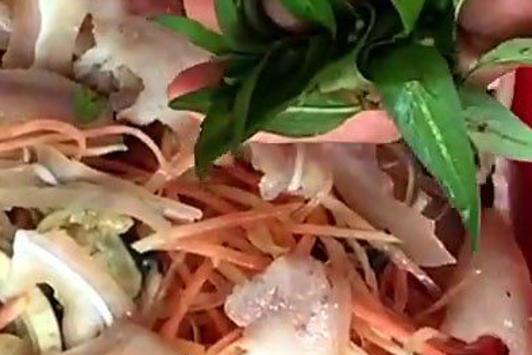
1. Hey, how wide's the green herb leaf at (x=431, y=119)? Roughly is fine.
14 mm
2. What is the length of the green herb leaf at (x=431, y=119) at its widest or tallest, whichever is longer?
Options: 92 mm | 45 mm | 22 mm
45 mm
